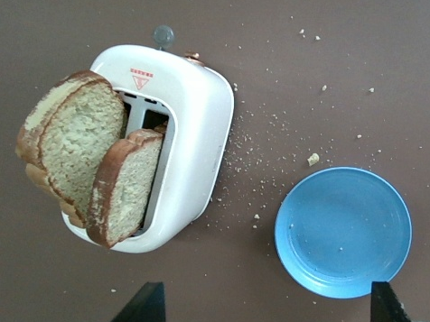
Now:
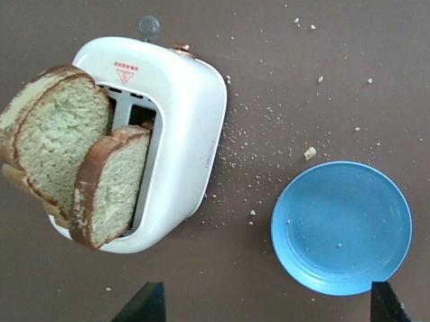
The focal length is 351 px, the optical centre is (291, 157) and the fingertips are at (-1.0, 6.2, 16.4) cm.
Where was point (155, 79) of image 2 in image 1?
[169, 86]
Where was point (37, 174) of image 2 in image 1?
[57, 174]
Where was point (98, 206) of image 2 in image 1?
[114, 205]
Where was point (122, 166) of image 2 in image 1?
[137, 168]
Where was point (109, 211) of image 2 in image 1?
[123, 211]
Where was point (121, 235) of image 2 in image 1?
[132, 235]
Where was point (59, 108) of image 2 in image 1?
[79, 112]
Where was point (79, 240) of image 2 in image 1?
[95, 237]
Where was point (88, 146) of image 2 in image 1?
[104, 148]
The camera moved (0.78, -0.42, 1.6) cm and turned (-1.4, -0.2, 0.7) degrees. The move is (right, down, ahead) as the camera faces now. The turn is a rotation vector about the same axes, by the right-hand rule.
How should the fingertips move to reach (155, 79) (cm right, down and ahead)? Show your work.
In image 1: (169, 86)
Lens distortion: small
Corrected for the turn = (169, 86) rotated by (1.4, 0.2, -0.7) degrees = (169, 79)
Disparity in x = 169 - 155 = 14 px
Pixels from centre = 169 - 291 = -122 px
Depth = (focal length · move right - pixels from centre · move ahead) / disparity = (351 · 0.78 - (-122) · 1.6) / 14 = (273.78 - (-195.2)) / 14 = 468.98 / 14 = 33.5 cm
Right of the camera = (x - centre x) · depth / focal length = (155 - 291) · 33.5 / 351 = -13.0 cm
Down from the camera = (y - centre y) · depth / focal length = (79 - 157) · 33.5 / 351 = -7.4 cm
Offset = (right, down, depth) - fingertips = (-13.0, -7.4, 33.5) - (-1.0, 6.2, 16.4) = (-12.0, -13.6, 17.1) cm
If I closed now, would that point be between the fingertips? no
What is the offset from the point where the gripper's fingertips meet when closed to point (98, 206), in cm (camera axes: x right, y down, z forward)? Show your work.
In image 1: (114, 205)
Lens distortion: small
Corrected for the turn = (114, 205) rotated by (1.4, 0.2, -0.7) degrees = (117, 198)
Disparity in x = 117 - 98 = 19 px
Pixels from centre = 117 - 291 = -174 px
Depth = (focal length · move right - pixels from centre · move ahead) / disparity = (351 · 0.78 - (-174) · 1.6) / 19 = (273.78 - (-278.4)) / 19 = 552.18 / 19 = 29.1 cm
Right of the camera ≈ -16.2 cm
Down from the camera ≈ 4.1 cm
Offset = (right, down, depth) - fingertips = (-16.2, 4.1, 29.1) - (-1.0, 6.2, 16.4) = (-15.2, -2.1, 12.7) cm
If I closed now, would that point be between the fingertips? no
